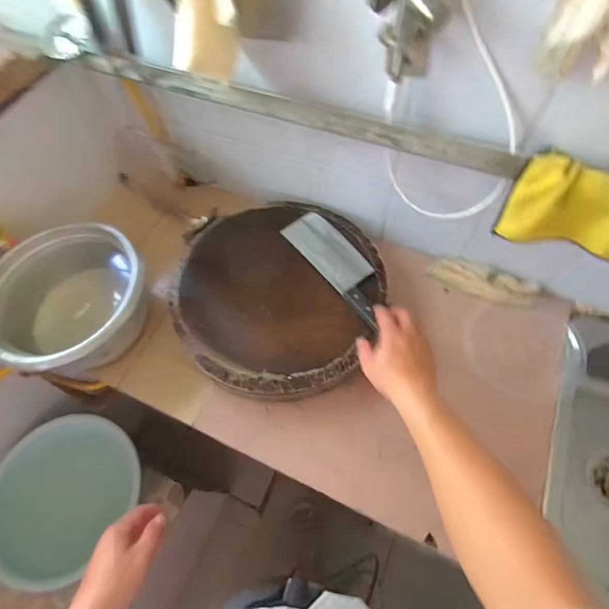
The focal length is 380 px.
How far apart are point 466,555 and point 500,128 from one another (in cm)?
46.7

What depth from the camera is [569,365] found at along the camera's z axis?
0.621 meters

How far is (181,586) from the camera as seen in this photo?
44.32 inches

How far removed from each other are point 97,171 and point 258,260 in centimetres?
38.8

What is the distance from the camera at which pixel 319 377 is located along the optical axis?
57.7 centimetres

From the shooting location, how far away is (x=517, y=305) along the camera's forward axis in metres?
0.668

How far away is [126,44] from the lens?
0.539 m

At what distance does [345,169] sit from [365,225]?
0.373 feet

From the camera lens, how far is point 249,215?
2.348 feet

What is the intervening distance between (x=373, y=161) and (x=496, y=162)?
8.87 inches

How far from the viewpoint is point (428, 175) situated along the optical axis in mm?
632

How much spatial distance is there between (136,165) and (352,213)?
1.549 ft

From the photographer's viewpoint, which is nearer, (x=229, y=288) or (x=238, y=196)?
(x=229, y=288)

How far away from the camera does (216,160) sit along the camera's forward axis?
2.370 ft

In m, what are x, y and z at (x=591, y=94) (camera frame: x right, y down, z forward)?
(0.332, -0.243, 0.452)

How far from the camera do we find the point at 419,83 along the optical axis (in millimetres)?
479

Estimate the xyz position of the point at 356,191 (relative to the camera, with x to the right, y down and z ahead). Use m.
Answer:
(0.093, -0.203, 0.692)

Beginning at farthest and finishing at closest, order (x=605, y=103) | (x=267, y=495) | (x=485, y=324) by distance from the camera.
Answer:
1. (x=267, y=495)
2. (x=485, y=324)
3. (x=605, y=103)

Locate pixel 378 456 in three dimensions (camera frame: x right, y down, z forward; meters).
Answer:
(0.109, 0.227, 0.573)

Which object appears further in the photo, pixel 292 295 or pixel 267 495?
pixel 267 495

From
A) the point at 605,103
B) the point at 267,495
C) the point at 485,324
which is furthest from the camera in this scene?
the point at 267,495

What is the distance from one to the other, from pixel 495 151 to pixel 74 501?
3.061 ft

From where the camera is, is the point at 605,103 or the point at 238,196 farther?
the point at 238,196
